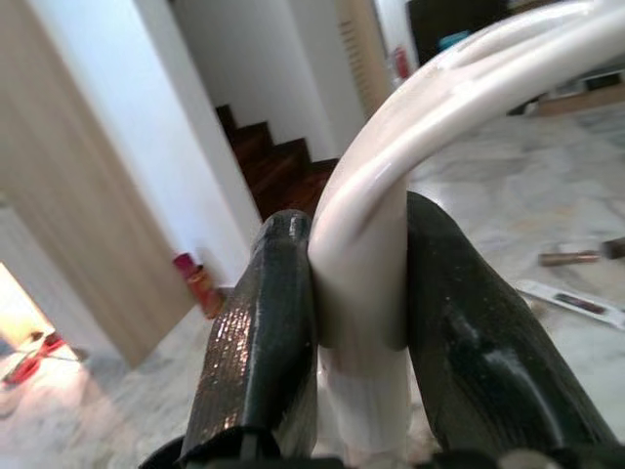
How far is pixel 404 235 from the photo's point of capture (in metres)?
0.069

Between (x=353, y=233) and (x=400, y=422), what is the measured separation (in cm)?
6.2

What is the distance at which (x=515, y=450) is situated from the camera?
79mm

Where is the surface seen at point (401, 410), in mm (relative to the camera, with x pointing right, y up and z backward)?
(22, -45, -98)

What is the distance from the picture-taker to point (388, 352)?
83 millimetres

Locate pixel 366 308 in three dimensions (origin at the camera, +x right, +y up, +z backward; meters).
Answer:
(0.010, -0.015, -0.073)

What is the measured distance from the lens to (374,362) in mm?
83

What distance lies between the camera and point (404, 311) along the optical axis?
7.7 cm

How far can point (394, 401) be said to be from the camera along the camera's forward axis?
0.300ft

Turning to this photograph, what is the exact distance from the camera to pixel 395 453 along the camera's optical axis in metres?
0.096

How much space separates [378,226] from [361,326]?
0.023 meters

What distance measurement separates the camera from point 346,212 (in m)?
0.062

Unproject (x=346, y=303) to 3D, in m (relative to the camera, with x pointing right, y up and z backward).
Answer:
(0.006, -0.014, -0.073)

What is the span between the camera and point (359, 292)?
71 millimetres
